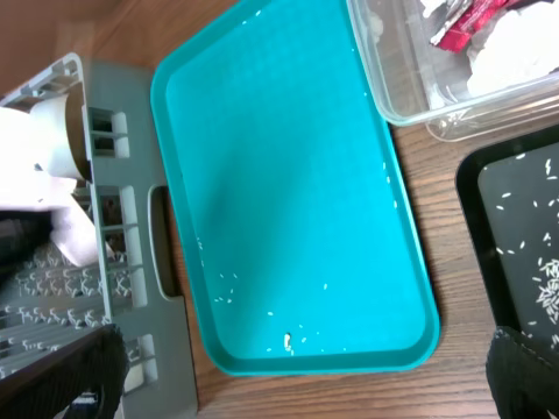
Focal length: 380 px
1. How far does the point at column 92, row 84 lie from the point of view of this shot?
The depth is 467 mm.
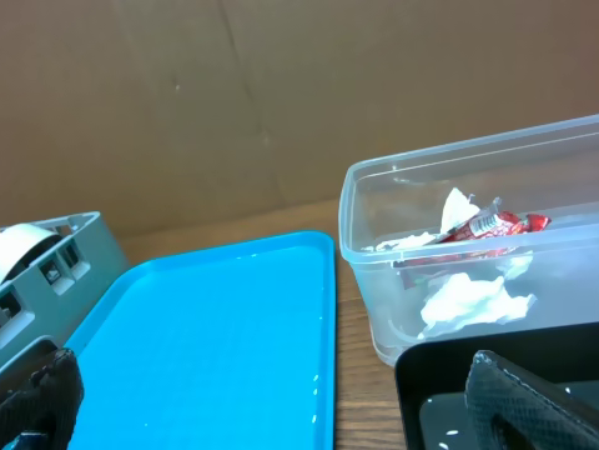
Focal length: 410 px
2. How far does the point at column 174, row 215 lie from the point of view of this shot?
The depth is 693 mm.
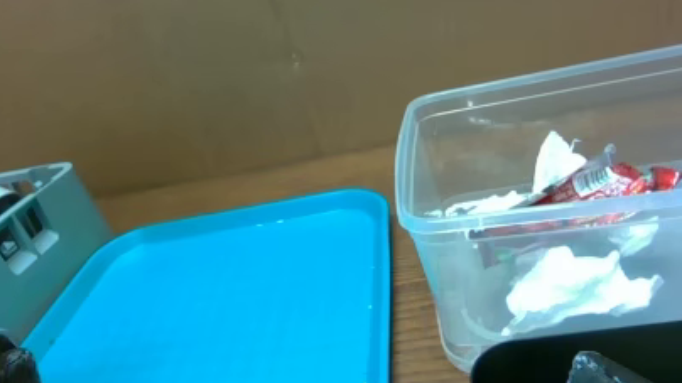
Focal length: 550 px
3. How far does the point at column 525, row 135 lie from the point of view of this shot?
The depth is 434 mm.
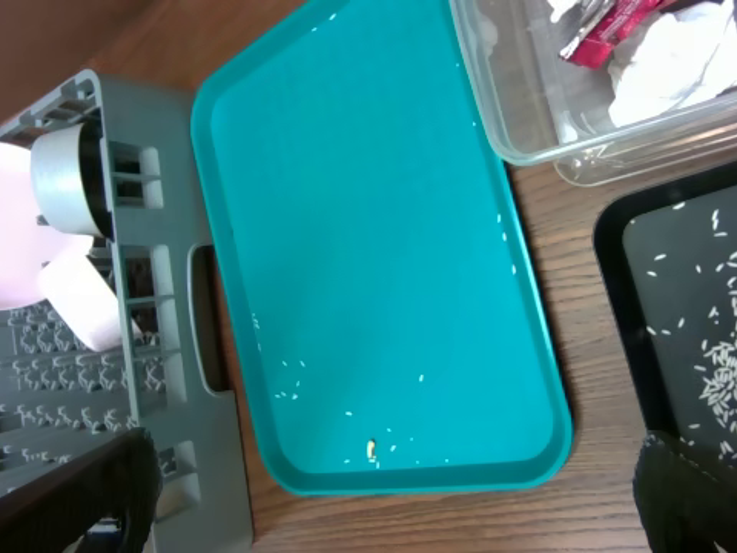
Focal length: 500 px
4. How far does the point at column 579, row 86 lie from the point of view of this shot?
The depth is 309 mm.
